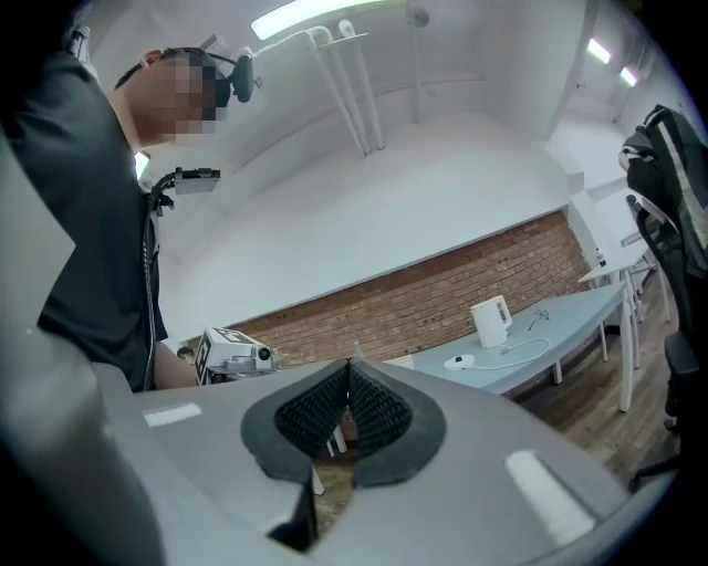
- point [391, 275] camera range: 1.36 m
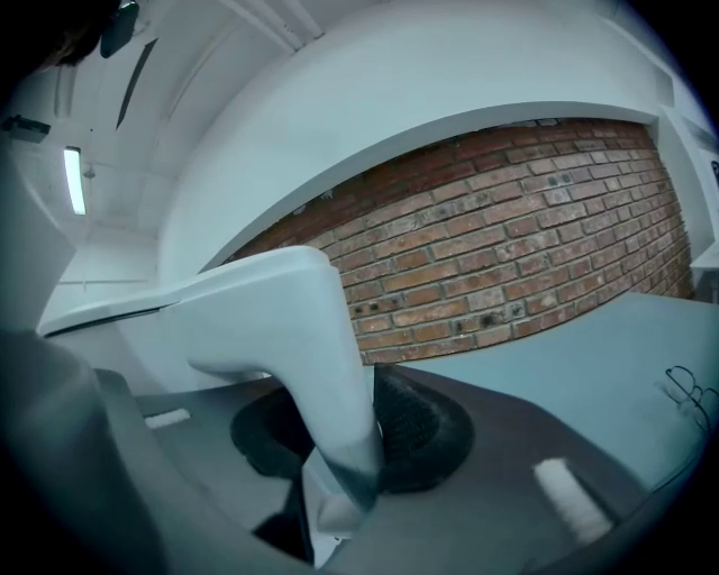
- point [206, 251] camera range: 0.83 m
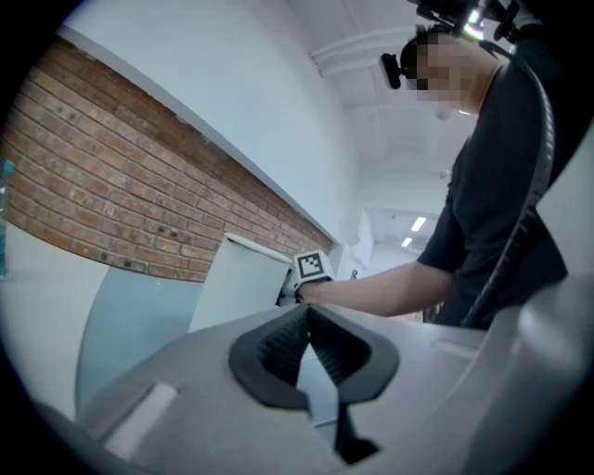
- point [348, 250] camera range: 2.13 m
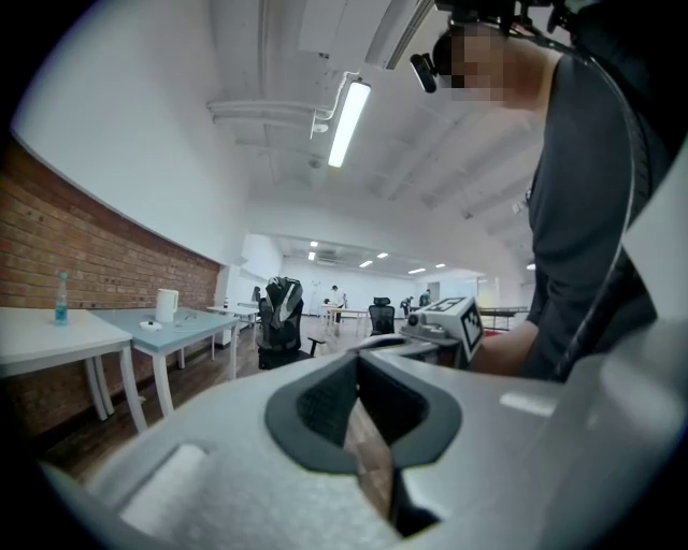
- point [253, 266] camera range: 3.75 m
